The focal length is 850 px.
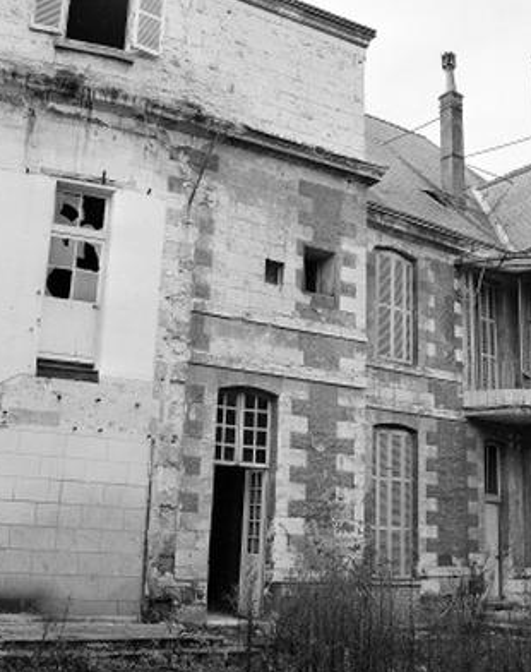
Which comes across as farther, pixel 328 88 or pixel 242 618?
pixel 328 88

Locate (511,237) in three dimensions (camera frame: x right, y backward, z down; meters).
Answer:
(5.37, -18.82, -2.16)

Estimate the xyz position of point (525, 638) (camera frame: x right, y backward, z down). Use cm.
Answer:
(180, -601, 211)

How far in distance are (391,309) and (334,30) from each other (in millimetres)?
4976

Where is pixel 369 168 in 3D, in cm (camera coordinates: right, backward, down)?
(173, -1425, -279)

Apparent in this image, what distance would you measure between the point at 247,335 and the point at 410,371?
4.00 metres

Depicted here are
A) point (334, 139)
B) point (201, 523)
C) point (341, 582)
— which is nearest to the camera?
point (341, 582)

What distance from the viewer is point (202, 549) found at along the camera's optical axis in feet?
37.5

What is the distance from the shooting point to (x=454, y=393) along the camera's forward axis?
52.3 ft

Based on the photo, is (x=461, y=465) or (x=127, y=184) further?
(x=461, y=465)

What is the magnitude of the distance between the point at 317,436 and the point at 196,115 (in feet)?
16.7

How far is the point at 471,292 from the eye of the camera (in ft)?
55.6

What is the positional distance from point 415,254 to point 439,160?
6137 millimetres

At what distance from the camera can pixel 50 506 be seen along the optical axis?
34.7 ft

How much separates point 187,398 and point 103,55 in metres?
5.12

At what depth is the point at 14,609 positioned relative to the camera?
33.2 ft

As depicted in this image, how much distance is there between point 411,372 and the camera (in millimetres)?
15266

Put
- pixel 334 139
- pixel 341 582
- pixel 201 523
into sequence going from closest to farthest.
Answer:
pixel 341 582 → pixel 201 523 → pixel 334 139

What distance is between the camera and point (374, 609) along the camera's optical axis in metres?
6.07

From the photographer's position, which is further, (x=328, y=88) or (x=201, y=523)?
(x=328, y=88)

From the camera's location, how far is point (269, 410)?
12.7m

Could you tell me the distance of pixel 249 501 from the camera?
12.7m

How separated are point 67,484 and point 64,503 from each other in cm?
24
